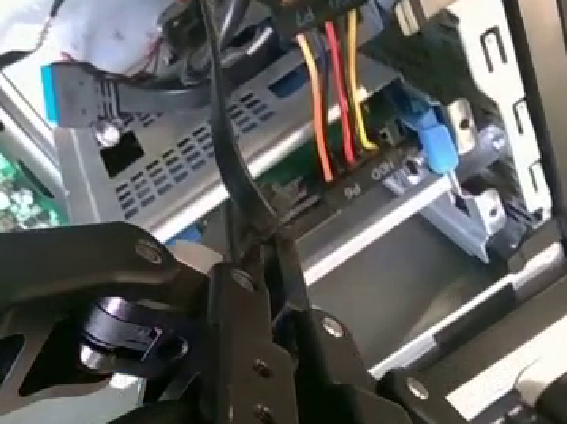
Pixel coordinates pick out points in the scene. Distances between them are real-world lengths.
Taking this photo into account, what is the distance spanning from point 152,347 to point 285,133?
0.09m

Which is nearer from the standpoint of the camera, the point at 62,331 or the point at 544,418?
the point at 62,331

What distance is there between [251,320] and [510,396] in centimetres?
70.4

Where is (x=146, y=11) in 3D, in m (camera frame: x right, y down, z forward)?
(-0.063, -0.091, 0.291)

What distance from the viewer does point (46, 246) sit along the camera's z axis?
9.5 centimetres

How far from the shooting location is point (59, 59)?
28.4cm

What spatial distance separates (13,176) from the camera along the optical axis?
0.28m

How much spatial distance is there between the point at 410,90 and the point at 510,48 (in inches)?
1.13

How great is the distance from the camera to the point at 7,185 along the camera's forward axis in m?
0.28

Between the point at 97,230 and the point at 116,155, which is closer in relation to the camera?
the point at 97,230

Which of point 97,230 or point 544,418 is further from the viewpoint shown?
point 544,418

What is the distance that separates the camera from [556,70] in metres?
0.17

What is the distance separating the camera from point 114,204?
0.21 metres

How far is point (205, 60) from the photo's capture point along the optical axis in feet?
0.68

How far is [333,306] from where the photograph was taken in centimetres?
25.9

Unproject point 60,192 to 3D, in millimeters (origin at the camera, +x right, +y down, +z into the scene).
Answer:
(-111, -10, 305)

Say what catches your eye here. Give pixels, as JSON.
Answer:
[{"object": "black cable", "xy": [224, 113]}]

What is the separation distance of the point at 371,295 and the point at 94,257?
16.6 centimetres
